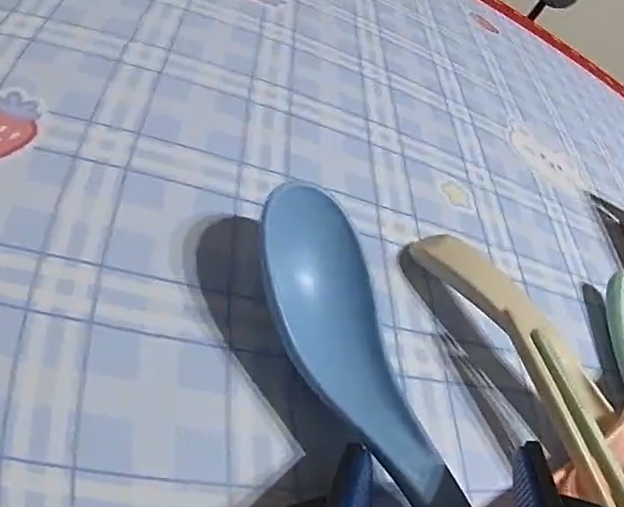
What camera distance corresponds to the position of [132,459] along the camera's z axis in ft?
0.348

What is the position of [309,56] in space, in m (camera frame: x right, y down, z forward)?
(-0.004, -0.088, 0.235)

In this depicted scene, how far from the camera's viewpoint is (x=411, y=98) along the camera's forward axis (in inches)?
10.02

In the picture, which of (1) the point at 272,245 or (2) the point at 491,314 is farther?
(2) the point at 491,314

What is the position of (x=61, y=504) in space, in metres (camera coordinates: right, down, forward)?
(-0.053, 0.046, 0.093)

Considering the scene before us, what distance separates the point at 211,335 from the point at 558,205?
0.206 metres

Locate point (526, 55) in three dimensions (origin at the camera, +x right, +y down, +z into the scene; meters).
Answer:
(0.165, -0.167, 0.402)

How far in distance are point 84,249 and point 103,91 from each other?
0.063m

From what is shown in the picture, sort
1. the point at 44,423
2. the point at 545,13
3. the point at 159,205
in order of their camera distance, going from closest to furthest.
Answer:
the point at 44,423
the point at 159,205
the point at 545,13

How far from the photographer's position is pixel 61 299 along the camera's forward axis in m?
0.121

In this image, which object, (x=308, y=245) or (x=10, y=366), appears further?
(x=308, y=245)

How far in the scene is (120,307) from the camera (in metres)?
0.126

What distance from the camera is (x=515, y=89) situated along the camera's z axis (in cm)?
33.9

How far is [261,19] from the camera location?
0.238 metres

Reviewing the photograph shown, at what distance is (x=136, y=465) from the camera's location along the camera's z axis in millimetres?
106

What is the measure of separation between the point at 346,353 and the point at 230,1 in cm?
18.3

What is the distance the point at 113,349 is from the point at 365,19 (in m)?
0.238

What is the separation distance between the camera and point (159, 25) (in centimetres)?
20.1

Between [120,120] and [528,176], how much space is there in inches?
7.90

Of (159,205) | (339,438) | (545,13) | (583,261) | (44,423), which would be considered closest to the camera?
(44,423)

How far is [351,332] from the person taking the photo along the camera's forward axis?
0.136 metres

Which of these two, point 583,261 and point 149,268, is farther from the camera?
point 583,261

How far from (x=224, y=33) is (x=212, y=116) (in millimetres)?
58
